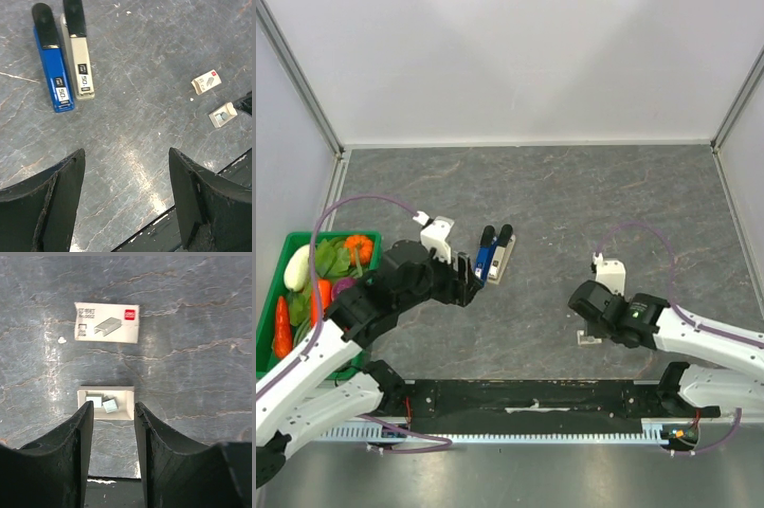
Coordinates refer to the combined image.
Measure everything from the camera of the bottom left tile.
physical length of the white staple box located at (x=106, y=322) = 5.2 cm
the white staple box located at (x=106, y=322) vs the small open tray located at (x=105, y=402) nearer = the white staple box
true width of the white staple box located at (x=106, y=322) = 3.0 cm
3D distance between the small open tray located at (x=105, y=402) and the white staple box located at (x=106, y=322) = 7.7 cm
